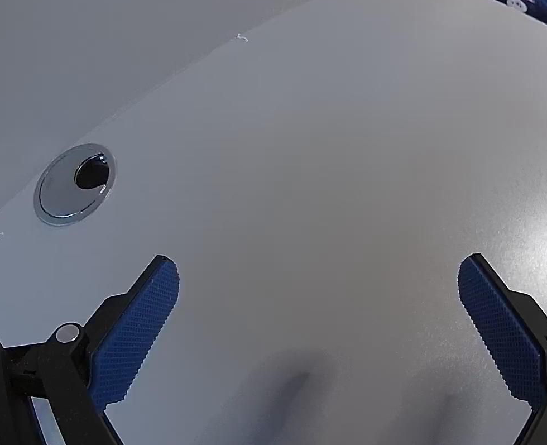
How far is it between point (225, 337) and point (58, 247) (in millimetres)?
109

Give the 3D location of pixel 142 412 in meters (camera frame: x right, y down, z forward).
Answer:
(-0.059, 0.084, 0.127)

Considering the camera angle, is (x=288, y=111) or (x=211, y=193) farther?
(x=288, y=111)

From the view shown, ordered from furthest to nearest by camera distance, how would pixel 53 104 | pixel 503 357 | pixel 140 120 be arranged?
1. pixel 140 120
2. pixel 53 104
3. pixel 503 357

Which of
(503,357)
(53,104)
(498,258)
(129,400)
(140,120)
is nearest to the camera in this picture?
(503,357)

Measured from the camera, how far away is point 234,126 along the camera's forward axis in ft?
0.707

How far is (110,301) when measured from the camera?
0.089 metres

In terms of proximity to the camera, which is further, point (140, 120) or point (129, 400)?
point (140, 120)

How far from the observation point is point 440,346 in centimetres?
13.8

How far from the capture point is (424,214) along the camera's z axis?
0.579 feet

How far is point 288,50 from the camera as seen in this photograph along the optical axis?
26.6 cm

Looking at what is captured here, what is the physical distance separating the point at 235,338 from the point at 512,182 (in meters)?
0.192

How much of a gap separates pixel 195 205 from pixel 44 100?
126 mm

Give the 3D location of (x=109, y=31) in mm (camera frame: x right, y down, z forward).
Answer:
(-115, -120, 185)

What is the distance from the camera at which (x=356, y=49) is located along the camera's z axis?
26.7cm

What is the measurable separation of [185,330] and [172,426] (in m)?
0.045

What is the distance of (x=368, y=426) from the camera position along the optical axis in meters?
0.122

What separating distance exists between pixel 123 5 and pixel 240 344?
0.214 metres

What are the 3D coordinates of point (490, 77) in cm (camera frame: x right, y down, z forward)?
(19.9, -12.9, 25.0)

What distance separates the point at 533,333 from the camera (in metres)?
0.063

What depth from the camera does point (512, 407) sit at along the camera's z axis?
116 mm

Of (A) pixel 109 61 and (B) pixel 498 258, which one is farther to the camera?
(A) pixel 109 61

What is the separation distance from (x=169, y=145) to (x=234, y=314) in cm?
11.5
